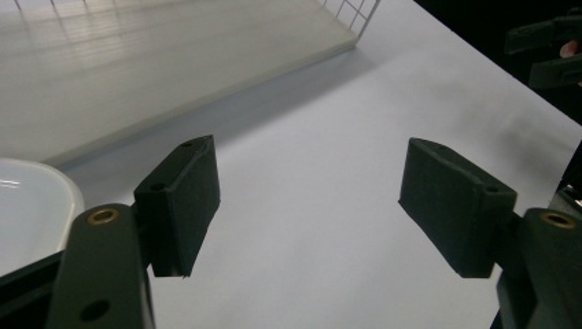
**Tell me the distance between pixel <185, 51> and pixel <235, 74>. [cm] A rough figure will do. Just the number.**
5

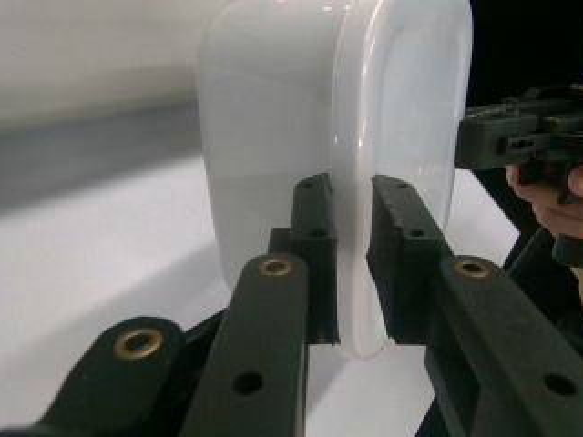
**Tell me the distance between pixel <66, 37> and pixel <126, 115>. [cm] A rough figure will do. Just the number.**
6

